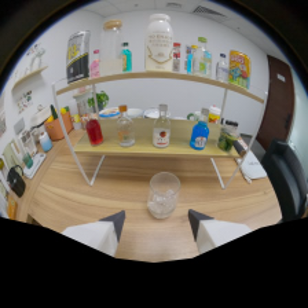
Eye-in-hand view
In this image, the depth of pixel (227,105) is roughly 1.847 meters.
Comparing the orange cap at (123,109) and the white rack at (147,143), the more distant object is the white rack.
Seen from the camera, pixel (182,91) lies at a depth of 1.779 meters.
